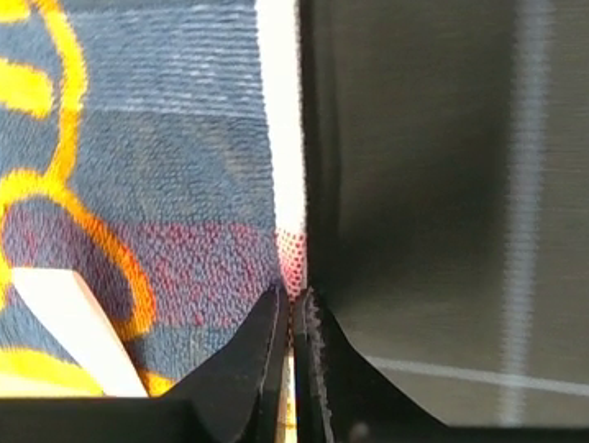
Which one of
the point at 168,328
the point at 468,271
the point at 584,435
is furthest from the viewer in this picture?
the point at 168,328

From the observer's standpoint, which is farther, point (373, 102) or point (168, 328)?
point (168, 328)

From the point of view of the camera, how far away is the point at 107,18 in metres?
0.133

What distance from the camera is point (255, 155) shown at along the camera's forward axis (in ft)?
0.439

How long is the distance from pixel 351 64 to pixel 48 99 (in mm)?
70

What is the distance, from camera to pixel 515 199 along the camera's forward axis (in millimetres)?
123

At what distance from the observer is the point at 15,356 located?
18.8cm

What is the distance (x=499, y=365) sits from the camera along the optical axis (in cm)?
13.9

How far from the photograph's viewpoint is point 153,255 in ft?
0.504

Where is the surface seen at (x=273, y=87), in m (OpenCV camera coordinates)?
(-0.004, -0.026, 0.127)

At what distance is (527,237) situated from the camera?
125mm

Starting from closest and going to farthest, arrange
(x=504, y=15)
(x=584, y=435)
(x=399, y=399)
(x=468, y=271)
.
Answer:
(x=584, y=435)
(x=399, y=399)
(x=504, y=15)
(x=468, y=271)

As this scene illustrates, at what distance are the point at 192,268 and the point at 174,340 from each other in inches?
0.91

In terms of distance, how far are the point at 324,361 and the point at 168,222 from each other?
6.2 cm

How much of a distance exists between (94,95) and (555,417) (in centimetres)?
12.4

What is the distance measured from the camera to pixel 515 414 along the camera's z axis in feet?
0.468

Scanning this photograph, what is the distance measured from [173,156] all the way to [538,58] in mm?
76

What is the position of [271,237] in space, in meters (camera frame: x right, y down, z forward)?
(-0.005, 0.003, 0.141)

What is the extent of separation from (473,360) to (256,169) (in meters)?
0.063

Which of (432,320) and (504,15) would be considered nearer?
(504,15)

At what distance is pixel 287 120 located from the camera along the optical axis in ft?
0.422

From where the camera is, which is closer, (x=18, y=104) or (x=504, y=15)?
(x=504, y=15)

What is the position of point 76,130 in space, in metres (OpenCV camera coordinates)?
(-0.050, -0.021, 0.147)
